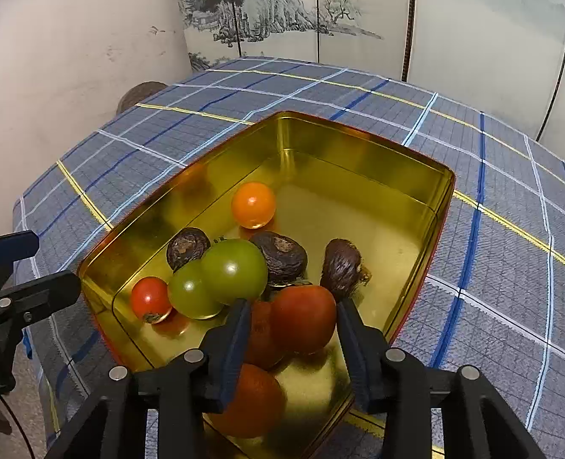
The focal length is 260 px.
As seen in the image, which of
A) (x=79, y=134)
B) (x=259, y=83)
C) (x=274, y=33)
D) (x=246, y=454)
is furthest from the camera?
(x=79, y=134)

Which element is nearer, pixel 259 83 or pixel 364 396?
pixel 364 396

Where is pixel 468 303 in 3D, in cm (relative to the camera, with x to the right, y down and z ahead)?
(13.4, 5.3, 14.8)

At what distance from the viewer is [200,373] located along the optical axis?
0.068 m

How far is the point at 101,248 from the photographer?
0.484ft

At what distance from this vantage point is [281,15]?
92.8 cm

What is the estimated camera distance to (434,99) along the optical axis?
391mm

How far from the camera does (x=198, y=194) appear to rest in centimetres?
20.9

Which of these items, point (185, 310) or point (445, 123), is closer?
point (185, 310)

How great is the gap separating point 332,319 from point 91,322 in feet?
0.621

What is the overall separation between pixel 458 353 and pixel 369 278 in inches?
3.29

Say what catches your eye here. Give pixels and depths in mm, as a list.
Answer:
- orange tomato (253,204): 187 mm
- small red tomato (150,298): 145 mm

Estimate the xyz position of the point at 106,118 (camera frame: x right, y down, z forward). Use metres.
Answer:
(-1.100, -0.701, 1.250)

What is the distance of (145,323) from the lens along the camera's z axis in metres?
0.159

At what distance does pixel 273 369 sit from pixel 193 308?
2.32 inches

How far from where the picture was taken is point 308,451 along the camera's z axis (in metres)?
0.102

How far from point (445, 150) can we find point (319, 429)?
32.4cm

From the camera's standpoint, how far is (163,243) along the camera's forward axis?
19.9cm
